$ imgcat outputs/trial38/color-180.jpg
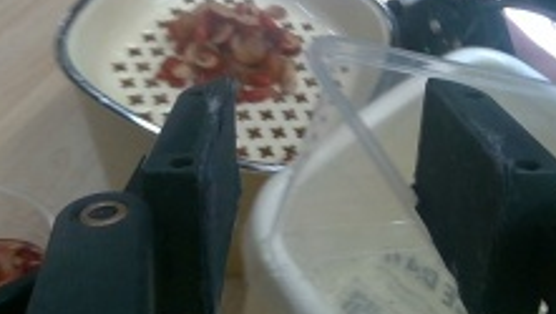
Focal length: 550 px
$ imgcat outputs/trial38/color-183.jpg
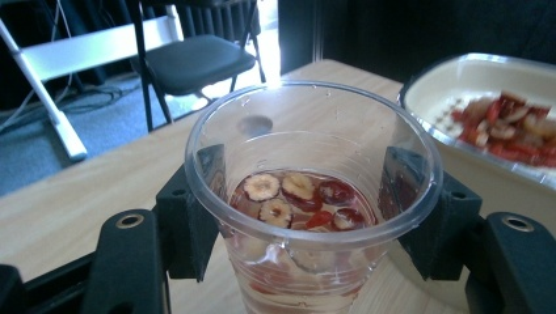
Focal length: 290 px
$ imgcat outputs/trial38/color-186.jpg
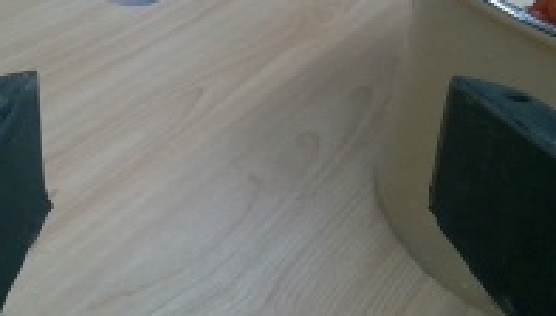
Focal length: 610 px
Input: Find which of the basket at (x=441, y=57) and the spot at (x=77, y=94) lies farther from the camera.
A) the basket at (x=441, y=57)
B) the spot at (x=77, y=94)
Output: B) the spot at (x=77, y=94)
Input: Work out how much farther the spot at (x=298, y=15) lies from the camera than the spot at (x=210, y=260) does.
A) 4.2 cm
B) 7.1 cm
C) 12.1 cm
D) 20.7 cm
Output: C) 12.1 cm
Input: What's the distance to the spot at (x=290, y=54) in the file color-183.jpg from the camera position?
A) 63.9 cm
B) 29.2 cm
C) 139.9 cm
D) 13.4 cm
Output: C) 139.9 cm
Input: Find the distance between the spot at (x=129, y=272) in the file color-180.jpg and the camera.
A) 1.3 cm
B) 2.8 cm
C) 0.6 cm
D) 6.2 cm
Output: D) 6.2 cm
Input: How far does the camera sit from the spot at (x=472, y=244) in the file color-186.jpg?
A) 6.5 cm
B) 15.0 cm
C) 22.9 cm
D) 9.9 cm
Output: D) 9.9 cm
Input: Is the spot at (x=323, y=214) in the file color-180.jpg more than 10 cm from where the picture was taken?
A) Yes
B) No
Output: A) Yes
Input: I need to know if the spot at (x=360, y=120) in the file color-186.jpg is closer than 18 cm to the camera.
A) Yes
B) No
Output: B) No
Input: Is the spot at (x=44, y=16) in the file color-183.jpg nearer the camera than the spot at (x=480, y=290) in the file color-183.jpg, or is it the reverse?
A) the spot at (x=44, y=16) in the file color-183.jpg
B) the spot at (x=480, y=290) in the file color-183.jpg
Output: B) the spot at (x=480, y=290) in the file color-183.jpg
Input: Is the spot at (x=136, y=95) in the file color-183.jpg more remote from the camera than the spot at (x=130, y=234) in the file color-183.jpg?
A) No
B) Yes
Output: B) Yes
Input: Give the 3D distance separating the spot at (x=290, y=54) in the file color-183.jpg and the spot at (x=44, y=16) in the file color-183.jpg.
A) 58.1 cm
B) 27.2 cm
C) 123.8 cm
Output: C) 123.8 cm
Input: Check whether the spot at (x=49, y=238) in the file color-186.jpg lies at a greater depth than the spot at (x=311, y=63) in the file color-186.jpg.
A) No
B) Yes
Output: A) No
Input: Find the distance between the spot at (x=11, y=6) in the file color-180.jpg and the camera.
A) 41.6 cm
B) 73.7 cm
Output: A) 41.6 cm
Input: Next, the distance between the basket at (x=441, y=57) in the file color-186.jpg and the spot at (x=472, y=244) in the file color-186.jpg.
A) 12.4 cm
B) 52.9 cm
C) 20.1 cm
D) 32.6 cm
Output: A) 12.4 cm
